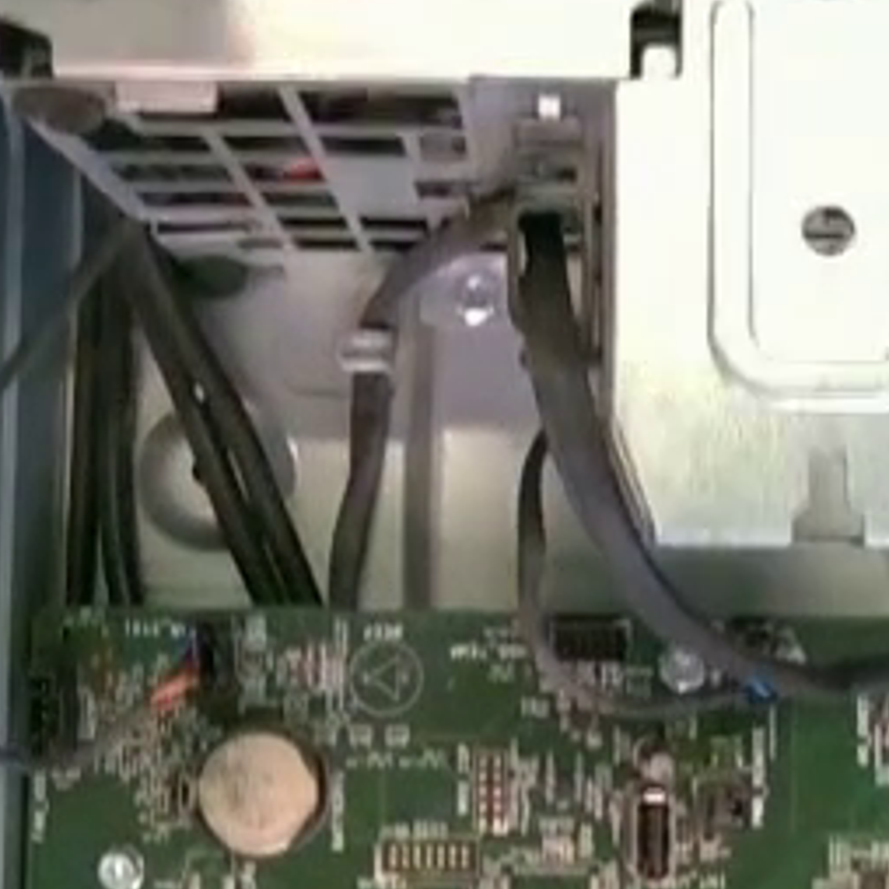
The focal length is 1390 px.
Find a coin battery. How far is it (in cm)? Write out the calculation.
Location: (264, 785)
Endpoints: (260, 729), (260, 859)
Size in the image = 859 - 729 = 130 px
Physical size ≈ 2.2 cm
Distance = focal length * physical size / size in the image = 1390 * 2.2 / 130 = 23.5 cm
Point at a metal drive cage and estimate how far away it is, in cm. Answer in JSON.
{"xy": [824, 218], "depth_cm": 16.1}
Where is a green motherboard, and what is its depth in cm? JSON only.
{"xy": [565, 876], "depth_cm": 23.8}
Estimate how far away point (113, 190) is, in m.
0.209
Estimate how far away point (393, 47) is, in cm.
16.1
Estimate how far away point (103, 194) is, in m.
0.231
